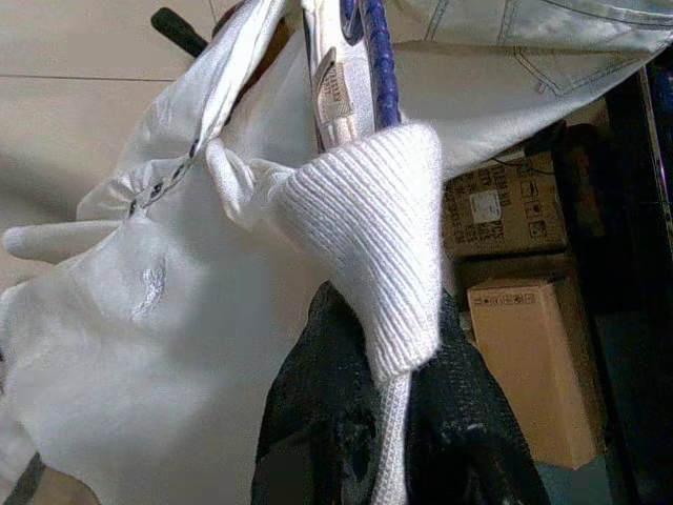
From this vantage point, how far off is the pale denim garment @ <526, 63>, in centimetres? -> About 50.0 centimetres from the camera.
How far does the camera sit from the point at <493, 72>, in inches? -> The point at <493, 72> sits about 20.8 inches away.
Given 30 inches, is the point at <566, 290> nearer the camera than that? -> No.
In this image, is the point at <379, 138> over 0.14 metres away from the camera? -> No.
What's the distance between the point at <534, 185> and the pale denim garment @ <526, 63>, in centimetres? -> Roughly 77.7 centimetres in a straight line.
